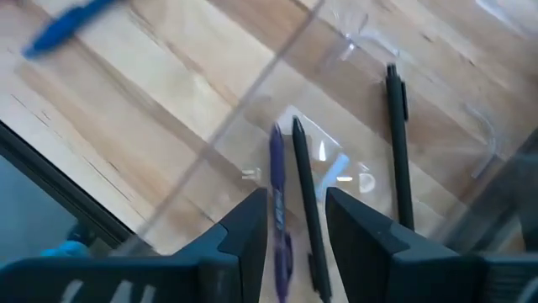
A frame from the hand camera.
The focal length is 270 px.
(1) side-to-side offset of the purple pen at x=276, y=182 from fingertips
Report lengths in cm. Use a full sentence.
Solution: To line the gripper up with the purple pen at x=276, y=182, it needs to move 1.0 cm to the left.
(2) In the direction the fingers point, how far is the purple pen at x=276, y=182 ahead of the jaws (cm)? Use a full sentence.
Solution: Measured along the approach axis, the fingertips are short of the purple pen at x=276, y=182 by 8.9 cm.
